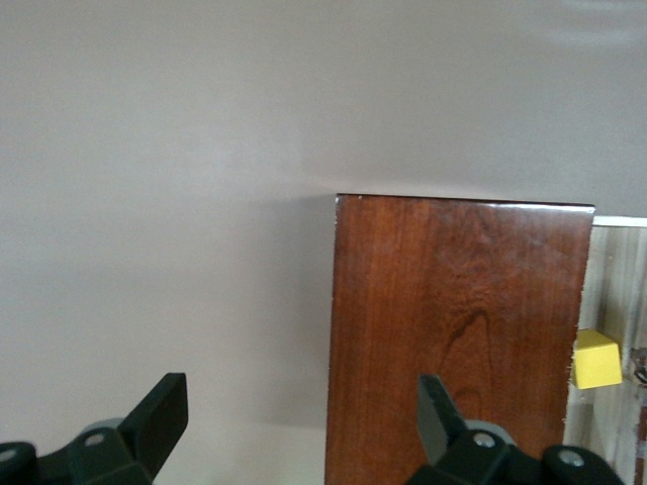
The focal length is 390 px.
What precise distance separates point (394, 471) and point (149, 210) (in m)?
0.535

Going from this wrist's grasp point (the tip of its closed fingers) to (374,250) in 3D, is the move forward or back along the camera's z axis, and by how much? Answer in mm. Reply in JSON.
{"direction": "forward", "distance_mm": 248}

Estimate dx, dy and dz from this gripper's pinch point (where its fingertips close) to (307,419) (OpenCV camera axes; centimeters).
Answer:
(-2.2, 23.8, 51.2)

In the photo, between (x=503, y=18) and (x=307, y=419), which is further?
(x=307, y=419)

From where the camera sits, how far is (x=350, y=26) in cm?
58.2

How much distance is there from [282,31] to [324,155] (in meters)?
0.196

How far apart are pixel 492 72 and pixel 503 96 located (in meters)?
0.039

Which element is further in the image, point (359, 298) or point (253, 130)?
point (253, 130)

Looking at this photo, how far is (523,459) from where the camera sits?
0.343ft

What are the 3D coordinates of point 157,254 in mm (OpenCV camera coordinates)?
(-288, 12, 664)

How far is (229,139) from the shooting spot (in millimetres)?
624

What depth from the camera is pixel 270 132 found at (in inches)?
24.23

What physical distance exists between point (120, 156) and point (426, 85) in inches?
19.79

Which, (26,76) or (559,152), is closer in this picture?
(559,152)

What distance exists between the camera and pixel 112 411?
71.5 cm

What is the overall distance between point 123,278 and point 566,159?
0.738m

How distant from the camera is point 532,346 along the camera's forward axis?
0.407m

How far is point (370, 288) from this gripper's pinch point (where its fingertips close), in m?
0.261

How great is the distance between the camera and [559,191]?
1.916 ft

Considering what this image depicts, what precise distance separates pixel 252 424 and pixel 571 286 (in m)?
0.554

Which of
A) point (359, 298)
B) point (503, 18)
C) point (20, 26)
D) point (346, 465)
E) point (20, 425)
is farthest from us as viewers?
point (20, 425)

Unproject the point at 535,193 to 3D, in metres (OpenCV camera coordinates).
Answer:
(0.315, -0.081, 0.587)

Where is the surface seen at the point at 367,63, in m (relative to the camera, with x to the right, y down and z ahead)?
(0.061, -0.276, 0.586)

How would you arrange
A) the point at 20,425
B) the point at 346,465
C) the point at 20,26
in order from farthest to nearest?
the point at 20,425, the point at 20,26, the point at 346,465

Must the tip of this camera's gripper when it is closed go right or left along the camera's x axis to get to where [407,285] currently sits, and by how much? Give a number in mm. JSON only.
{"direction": "right", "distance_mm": 96}

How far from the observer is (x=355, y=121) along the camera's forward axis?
0.600 m

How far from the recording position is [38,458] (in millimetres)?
102
